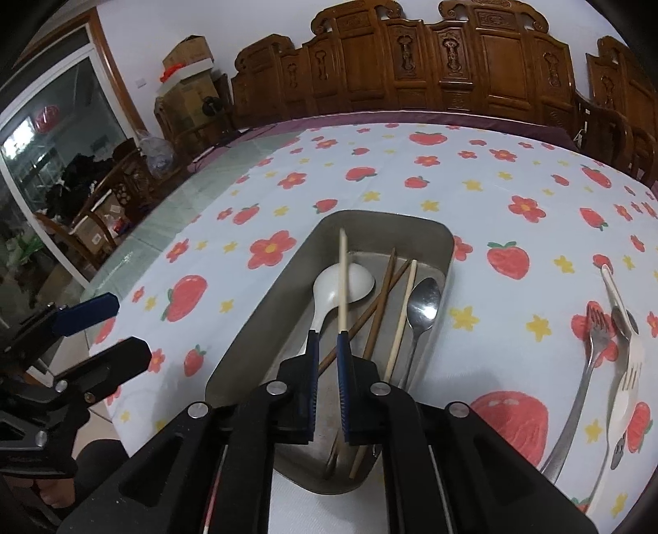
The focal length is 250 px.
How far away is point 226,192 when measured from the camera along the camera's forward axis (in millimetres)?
503

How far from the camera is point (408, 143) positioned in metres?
0.431

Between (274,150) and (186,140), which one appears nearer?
(274,150)

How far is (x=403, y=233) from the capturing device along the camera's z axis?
0.221 meters

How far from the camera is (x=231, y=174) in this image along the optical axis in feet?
1.919

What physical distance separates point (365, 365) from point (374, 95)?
134.2 cm

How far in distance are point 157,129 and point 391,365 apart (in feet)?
7.602

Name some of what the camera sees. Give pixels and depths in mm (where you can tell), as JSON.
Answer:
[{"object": "forks", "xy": [591, 352]}, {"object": "metal tray", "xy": [262, 312], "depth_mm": 188}, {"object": "pale chopstick", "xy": [343, 284], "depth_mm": 213}]

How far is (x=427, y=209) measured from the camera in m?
0.286

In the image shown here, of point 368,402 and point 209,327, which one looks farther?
point 209,327

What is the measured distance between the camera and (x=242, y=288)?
0.284m

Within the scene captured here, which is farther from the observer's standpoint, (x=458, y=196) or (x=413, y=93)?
(x=413, y=93)

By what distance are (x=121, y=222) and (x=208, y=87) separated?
3.914ft

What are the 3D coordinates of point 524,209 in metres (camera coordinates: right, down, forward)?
(0.250, -0.087, 0.243)

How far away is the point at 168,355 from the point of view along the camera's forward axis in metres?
0.245

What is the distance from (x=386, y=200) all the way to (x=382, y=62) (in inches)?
43.83

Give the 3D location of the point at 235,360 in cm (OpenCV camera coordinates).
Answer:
(-6.7, 6.1, 17.0)

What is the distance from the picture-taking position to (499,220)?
243 millimetres
